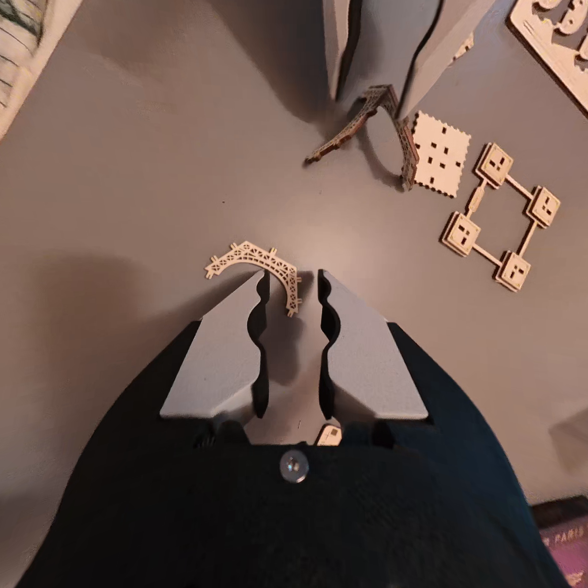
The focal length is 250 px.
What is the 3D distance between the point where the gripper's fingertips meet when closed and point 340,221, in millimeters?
48

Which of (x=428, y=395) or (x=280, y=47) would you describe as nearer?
(x=428, y=395)

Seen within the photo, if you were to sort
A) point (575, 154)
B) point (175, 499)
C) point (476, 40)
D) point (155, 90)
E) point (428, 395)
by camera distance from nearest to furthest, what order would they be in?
point (175, 499)
point (428, 395)
point (155, 90)
point (476, 40)
point (575, 154)

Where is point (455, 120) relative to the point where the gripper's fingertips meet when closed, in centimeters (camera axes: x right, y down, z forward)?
(11.8, -11.2, 2.7)

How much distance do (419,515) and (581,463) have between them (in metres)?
0.340

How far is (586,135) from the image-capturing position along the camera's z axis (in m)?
0.210

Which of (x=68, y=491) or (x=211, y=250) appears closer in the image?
(x=68, y=491)

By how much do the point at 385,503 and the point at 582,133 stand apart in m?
0.330

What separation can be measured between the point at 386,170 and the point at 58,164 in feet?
0.626

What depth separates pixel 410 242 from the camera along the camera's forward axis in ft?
0.585

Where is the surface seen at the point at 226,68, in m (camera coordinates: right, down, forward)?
(-0.039, -0.130, 0.142)

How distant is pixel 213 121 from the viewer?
14.3 centimetres

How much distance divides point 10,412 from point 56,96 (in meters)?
0.164

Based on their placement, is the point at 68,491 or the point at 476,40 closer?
the point at 68,491

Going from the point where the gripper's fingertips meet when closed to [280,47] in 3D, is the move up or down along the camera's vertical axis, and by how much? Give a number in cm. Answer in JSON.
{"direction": "up", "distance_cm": 13.4}

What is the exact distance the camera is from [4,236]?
124mm

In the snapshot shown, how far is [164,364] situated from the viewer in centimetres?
7.6

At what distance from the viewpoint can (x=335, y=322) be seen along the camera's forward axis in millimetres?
95

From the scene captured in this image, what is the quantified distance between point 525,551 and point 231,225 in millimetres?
157

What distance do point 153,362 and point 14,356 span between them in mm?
115

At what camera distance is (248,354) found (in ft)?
0.260

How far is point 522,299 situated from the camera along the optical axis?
0.206m

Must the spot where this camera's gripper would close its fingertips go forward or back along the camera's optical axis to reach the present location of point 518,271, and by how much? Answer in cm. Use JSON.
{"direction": "forward", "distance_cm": 4.6}

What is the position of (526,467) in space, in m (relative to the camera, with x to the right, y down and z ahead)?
(0.207, 0.154, 0.220)

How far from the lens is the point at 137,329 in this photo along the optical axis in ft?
0.462

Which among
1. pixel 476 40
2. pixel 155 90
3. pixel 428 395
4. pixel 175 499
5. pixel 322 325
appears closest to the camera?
pixel 175 499

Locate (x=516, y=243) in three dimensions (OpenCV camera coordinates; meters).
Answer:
(0.181, -0.041, 0.201)
